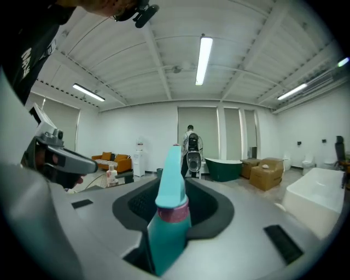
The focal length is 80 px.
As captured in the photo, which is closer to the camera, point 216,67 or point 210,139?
point 216,67

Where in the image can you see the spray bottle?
[166, 230]

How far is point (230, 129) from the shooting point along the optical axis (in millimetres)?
2734

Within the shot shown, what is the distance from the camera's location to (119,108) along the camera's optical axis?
10.614 feet

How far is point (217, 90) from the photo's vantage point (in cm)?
240.5

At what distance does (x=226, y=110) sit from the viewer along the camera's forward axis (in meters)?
2.801

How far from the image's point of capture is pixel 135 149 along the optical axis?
9.758 feet

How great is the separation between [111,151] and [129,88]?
8.897ft

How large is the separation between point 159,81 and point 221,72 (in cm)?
171.8

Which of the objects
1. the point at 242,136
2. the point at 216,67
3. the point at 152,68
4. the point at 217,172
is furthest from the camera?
the point at 242,136

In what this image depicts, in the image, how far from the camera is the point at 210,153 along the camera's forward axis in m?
2.817

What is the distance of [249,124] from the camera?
8.622ft

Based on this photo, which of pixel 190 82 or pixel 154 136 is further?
pixel 154 136

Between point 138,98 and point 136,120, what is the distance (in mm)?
924

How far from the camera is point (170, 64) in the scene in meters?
1.516

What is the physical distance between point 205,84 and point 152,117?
215.4cm

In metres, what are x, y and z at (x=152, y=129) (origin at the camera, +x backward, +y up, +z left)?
(-2.993, 0.339, 0.886)

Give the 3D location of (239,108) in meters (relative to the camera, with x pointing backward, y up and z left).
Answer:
(-2.720, 1.198, -2.550)
